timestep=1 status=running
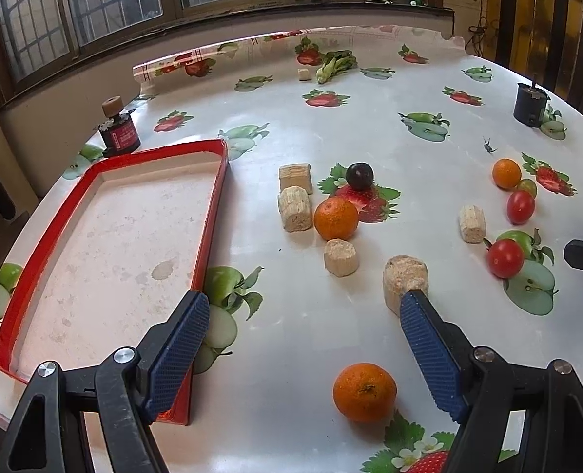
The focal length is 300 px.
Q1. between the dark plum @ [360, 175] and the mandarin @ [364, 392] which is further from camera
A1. The dark plum is further.

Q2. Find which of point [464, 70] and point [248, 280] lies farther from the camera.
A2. Looks like point [464, 70].

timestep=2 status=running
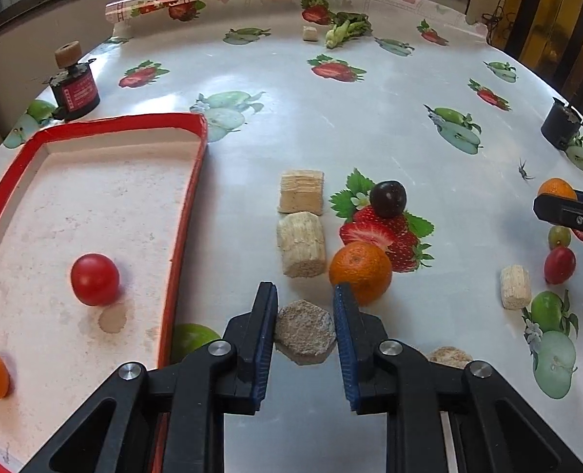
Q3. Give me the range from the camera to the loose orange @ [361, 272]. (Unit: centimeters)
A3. Looks like 15.5 centimetres.

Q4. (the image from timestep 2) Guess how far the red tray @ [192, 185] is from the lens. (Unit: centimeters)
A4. 18.5 centimetres, roughly.

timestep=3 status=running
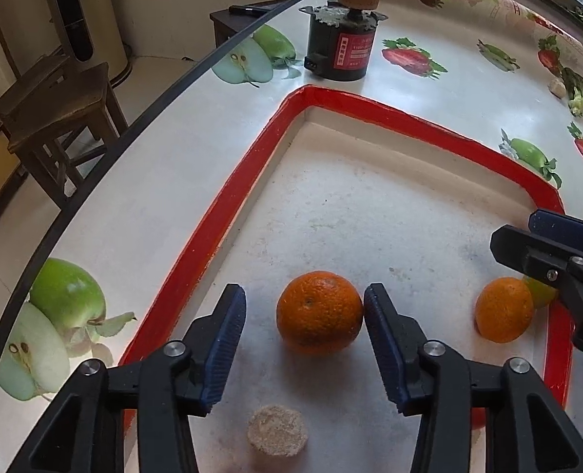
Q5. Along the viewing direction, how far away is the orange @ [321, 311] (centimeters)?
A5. The depth is 11.1 centimetres.

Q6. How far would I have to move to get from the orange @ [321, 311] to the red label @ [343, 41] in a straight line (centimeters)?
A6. Straight line: 20.3 centimetres.

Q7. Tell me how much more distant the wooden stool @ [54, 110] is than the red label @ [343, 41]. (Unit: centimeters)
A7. The gap is 44.2 centimetres.

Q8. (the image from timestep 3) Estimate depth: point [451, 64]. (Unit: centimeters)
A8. Somewhere near 26.8 centimetres.

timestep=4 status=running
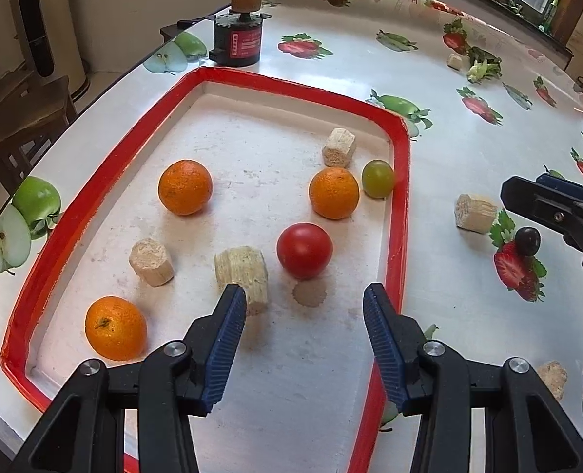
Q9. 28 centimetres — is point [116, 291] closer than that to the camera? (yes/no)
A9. Yes.

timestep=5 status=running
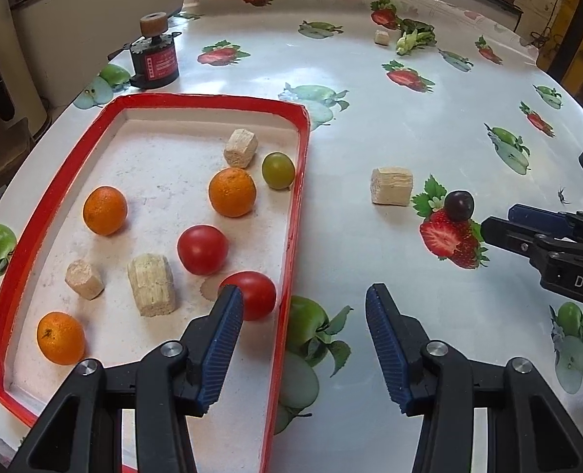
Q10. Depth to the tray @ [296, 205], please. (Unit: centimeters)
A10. Roughly 19.8 centimetres from the viewpoint.

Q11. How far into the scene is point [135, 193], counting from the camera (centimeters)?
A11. Maybe 22.3 centimetres.

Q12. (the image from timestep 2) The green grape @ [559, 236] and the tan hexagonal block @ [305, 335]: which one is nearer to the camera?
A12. The tan hexagonal block is nearer.

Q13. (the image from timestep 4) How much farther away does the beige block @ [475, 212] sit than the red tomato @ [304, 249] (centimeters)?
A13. 3.9 centimetres more distance.

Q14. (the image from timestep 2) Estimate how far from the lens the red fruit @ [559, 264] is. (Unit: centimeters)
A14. 16.9 centimetres.

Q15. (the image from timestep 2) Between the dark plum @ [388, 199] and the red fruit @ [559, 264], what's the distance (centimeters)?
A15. Close to 15.9 centimetres.

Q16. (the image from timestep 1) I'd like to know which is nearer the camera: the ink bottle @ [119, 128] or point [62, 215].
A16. It's point [62, 215].

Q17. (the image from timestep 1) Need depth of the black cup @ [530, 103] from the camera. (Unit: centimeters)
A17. Its depth is about 33.6 centimetres.

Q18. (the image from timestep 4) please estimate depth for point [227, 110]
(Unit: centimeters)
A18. Maybe 25.6 centimetres.

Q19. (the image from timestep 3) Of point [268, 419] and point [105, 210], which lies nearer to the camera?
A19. That would be point [268, 419].

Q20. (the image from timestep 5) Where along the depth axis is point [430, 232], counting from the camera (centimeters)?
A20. The camera is 22.5 centimetres from point [430, 232].

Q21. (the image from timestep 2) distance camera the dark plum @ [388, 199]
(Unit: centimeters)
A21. About 20.0 centimetres.

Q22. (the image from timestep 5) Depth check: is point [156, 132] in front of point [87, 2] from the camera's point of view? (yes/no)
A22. Yes.

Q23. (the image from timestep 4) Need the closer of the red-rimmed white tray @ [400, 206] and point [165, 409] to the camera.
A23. Point [165, 409] is closer.

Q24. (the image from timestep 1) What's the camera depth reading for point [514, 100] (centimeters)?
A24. Maybe 42.2 centimetres.

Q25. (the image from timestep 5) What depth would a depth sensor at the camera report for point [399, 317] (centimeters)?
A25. 9.5 centimetres.

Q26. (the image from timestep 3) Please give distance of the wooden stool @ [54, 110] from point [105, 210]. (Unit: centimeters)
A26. Best guess: 87.2 centimetres.

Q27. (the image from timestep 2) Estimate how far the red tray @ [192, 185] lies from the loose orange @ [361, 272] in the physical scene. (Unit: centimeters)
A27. Roughly 11.8 centimetres.

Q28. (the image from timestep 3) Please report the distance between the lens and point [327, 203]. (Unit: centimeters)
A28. 16.9 centimetres or so.

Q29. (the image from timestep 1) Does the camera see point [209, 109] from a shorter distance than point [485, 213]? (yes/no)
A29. No.

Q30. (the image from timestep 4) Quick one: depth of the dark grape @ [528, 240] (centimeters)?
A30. Maybe 20.2 centimetres.

